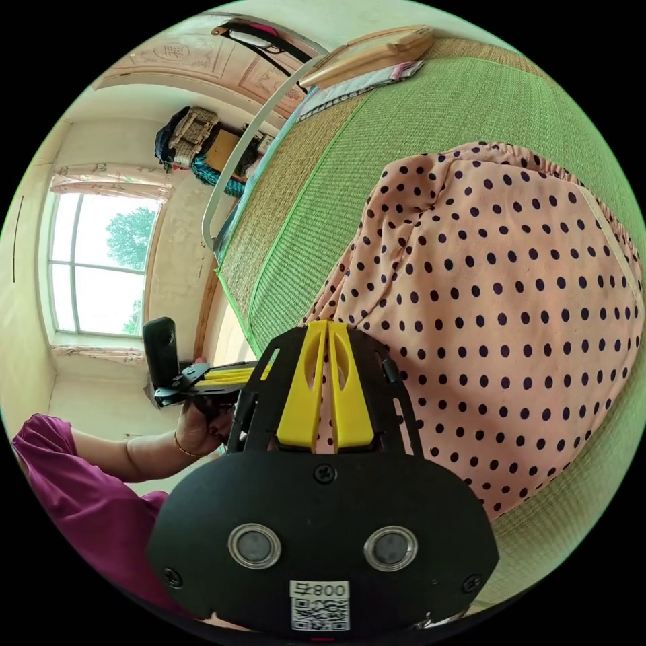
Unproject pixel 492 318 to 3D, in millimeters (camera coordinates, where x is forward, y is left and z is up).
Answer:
(94, -111, 6)

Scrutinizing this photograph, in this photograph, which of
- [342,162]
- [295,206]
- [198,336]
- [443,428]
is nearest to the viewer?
[443,428]

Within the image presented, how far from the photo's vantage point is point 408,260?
5.06 inches

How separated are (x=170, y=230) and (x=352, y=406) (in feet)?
9.477

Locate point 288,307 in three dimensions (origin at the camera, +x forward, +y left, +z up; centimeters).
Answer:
(27.0, 5.1, 3.0)

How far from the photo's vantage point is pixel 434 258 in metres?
0.116

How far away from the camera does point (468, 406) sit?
102 millimetres

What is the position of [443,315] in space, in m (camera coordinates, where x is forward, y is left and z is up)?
(0.115, -0.084, 0.009)

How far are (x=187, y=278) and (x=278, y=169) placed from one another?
8.778ft

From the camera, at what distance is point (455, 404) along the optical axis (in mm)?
108

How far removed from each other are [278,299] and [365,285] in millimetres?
170

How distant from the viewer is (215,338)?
2351 millimetres

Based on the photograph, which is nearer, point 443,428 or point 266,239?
point 443,428

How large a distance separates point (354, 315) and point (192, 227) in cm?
276.5

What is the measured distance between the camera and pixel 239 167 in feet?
4.248

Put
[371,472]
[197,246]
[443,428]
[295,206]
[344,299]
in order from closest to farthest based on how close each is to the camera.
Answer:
[371,472] → [443,428] → [344,299] → [295,206] → [197,246]

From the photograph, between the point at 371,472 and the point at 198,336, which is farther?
the point at 198,336

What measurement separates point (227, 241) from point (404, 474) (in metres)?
0.670

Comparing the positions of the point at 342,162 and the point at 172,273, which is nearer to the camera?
the point at 342,162

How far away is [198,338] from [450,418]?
3.496 meters

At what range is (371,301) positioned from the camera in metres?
0.153

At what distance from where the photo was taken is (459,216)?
10.0 centimetres

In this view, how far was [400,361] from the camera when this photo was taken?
5.32 inches
